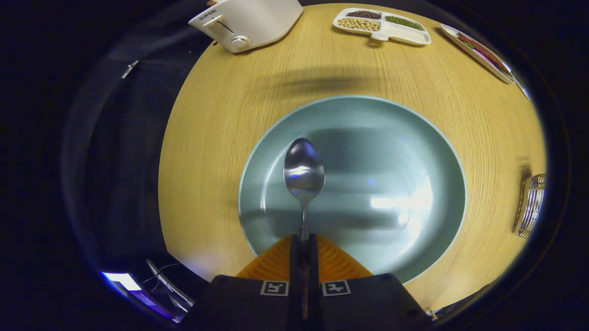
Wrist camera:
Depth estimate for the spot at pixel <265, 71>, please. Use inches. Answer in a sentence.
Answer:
Measured from the camera, the spot at pixel <265, 71> is 8 in away.
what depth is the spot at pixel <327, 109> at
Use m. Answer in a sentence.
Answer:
The distance from the camera to the spot at pixel <327, 109> is 0.14 m.
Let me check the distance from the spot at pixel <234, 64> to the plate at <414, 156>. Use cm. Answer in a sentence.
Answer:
Measured in 3D, the distance from the spot at pixel <234, 64> to the plate at <414, 156> is 33 cm.
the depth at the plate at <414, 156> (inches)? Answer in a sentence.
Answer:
Measured from the camera, the plate at <414, 156> is 5 in away.
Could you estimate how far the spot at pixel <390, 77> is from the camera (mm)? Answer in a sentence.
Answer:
From the viewpoint of this photo, the spot at pixel <390, 77> is 141 mm away.
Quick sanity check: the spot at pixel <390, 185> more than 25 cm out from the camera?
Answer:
No.
